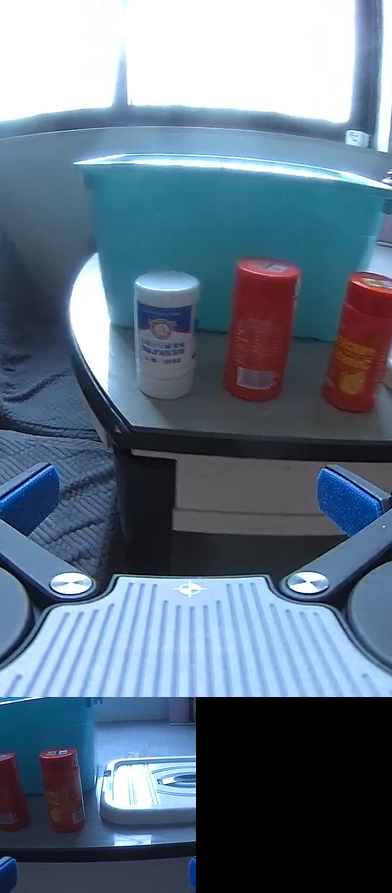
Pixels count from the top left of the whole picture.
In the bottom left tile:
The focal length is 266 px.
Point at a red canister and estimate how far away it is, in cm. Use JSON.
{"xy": [6, 791], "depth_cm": 35.2}
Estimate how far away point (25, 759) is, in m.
0.432
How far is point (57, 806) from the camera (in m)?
0.346
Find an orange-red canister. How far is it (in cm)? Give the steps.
Pixel: (62, 794)
Edges: (44, 792), (81, 787)
Size in pixels = sqrt((81 - 44)^2 + (792 - 787)^2) = 37 px
Real size ≈ 4.8 cm
Distance from the camera = focal length * real size / size in pixels = 266 * 4.8 / 37 = 34.5 cm
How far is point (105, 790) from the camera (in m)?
0.438
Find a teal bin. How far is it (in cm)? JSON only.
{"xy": [22, 745], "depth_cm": 41.8}
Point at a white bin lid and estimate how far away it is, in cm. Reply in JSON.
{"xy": [193, 788], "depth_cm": 43.1}
